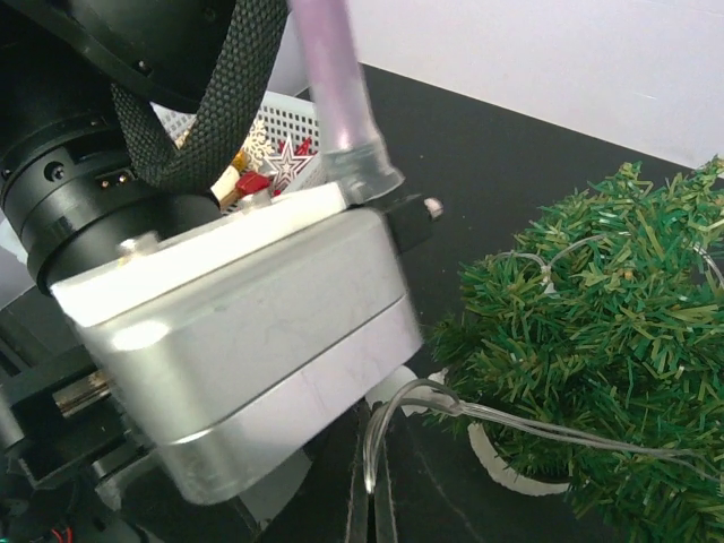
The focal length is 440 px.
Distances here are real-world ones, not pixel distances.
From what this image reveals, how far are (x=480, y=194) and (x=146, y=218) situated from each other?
549 mm

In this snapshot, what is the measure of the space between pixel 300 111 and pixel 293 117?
1.4cm

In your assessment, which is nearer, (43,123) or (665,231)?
(43,123)

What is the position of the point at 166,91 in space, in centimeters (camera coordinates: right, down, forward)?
(-5.1, -4.9, 11.8)

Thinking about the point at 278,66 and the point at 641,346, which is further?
the point at 278,66

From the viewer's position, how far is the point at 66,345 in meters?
0.496

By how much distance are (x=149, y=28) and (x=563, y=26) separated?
0.662m

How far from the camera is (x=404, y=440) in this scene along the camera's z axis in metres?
0.073

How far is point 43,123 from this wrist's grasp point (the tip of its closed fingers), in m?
0.123

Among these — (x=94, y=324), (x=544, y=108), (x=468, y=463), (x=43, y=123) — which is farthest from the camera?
(x=544, y=108)

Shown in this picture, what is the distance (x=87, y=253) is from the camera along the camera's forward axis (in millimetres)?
118

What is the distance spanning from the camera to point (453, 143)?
686 mm

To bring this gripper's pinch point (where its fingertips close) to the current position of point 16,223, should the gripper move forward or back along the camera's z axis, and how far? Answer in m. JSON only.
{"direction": "forward", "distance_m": 0.035}

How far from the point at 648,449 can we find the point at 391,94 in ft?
2.307

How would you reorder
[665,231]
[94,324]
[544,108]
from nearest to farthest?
[94,324], [665,231], [544,108]

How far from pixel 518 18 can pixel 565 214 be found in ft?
1.689

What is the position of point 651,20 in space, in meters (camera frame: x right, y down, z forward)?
(0.365, -0.313, 0.545)

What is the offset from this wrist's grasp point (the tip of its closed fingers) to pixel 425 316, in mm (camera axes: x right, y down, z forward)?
(74, 15, 401)

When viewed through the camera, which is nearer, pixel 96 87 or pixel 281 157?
pixel 96 87

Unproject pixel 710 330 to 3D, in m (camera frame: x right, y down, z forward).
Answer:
(0.148, 0.024, 0.184)

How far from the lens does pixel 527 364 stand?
0.212 meters

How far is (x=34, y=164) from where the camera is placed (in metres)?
0.123

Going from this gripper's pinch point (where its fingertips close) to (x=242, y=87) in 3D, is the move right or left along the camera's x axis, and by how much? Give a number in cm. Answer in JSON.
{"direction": "left", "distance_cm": 2.6}

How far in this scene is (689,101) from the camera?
57.8cm

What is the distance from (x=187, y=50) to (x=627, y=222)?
0.204 m

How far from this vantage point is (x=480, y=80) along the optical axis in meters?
0.736

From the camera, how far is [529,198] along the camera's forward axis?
23.72 inches
